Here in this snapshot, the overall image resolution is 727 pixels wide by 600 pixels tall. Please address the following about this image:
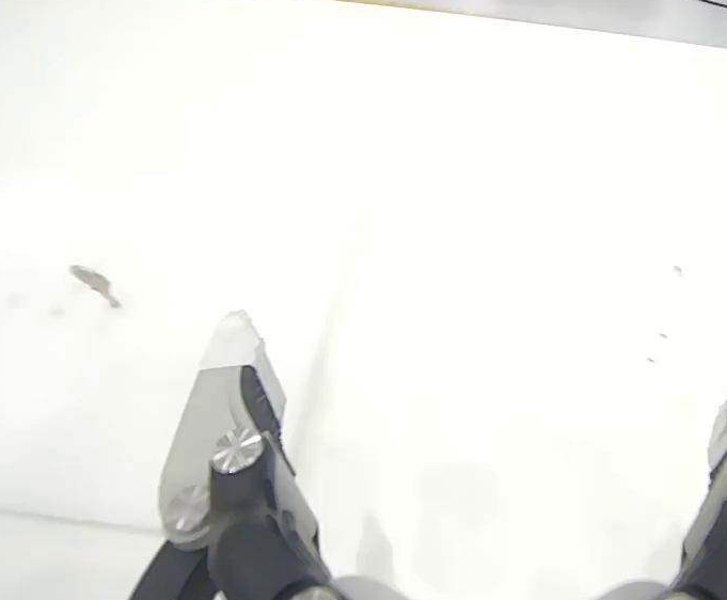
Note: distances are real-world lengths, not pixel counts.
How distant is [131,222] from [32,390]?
4.48 inches

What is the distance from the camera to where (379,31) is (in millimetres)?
463

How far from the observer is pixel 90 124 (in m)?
0.420

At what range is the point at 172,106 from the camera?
0.423 m

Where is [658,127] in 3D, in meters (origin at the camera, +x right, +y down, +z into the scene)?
(0.211, -0.125, 0.330)

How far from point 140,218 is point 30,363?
104mm

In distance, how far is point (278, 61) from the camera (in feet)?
1.469

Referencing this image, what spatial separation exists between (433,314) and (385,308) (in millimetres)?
26

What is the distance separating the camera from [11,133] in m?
0.427

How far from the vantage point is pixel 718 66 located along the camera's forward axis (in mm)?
365

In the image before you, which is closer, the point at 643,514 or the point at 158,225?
the point at 643,514

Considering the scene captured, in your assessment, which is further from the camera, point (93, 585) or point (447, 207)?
point (447, 207)

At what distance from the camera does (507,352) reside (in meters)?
0.247

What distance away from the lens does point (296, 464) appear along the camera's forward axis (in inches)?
9.23

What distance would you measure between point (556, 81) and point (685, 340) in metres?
0.244

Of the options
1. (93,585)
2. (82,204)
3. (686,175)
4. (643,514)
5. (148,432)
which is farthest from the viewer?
(82,204)

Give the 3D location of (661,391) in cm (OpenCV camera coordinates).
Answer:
(14.1, 4.4, 22.0)

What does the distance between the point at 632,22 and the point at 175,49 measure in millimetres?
1721

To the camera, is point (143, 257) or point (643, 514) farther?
point (143, 257)

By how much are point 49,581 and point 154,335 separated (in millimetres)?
115

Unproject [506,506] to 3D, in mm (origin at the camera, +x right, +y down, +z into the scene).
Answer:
(59, 86, 207)

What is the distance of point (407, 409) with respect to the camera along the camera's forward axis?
24.0 centimetres

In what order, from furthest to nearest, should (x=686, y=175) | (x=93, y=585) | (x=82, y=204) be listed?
(x=82, y=204) > (x=686, y=175) > (x=93, y=585)
